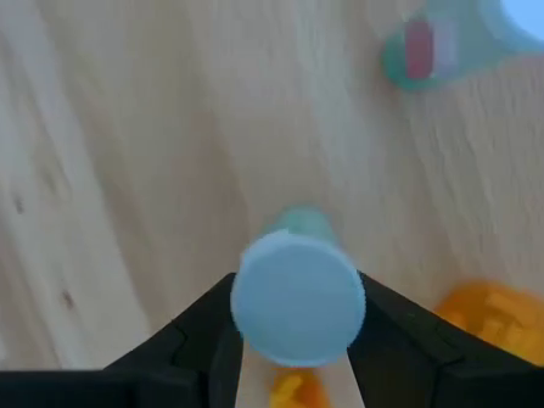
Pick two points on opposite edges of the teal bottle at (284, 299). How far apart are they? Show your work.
Physical size ≈ 2.6 cm
Opposite edges: (236, 327), (352, 262)
Apparent size = √((352 - 236)² + (327 - 262)²) = 133 px
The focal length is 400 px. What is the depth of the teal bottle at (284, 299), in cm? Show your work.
Distance from the camera = focal length × physical size / apparent size = 400 × 2.6 / 133 = 7.8 cm
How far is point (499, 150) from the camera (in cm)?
13.7
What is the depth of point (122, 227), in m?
0.13
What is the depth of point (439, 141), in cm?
13.5
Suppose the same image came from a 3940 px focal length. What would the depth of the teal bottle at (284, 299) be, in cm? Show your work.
Distance from the camera = focal length × physical size / apparent size = 3940 × 2.6 / 133 = 77.0 cm
